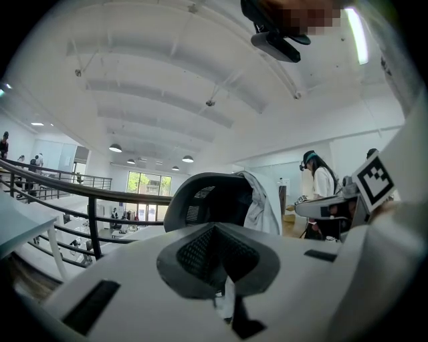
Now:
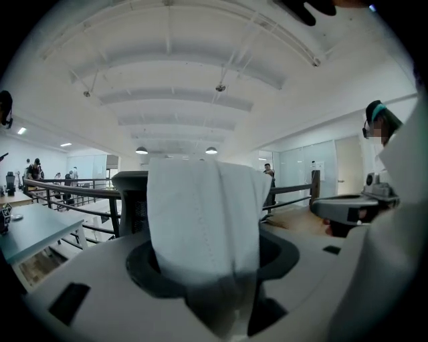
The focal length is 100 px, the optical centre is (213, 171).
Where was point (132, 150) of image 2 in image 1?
[104, 146]
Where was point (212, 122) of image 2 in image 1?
[193, 132]
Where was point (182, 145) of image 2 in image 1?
[158, 150]
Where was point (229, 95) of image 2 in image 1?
[214, 110]
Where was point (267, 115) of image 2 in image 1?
[245, 134]
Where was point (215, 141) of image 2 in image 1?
[192, 150]
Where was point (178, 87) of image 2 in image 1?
[168, 91]
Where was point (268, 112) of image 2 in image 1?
[246, 131]
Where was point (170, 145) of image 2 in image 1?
[145, 148]
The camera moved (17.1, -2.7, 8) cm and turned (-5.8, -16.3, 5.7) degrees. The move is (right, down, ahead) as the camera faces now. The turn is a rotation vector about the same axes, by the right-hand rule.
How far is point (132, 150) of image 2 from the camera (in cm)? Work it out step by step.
Same point in image 1: (104, 146)
Lens distortion: too large to triangulate
Depth ≈ 495.9 cm
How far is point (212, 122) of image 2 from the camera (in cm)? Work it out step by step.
Same point in image 1: (193, 132)
Lens distortion: small
Corrected for the turn = (193, 132) rotated by (5.8, 16.3, -5.7) degrees = (217, 122)
Parallax in x = 217 - 212 = 5 px, too small to triangulate
Depth ≈ 440.8 cm
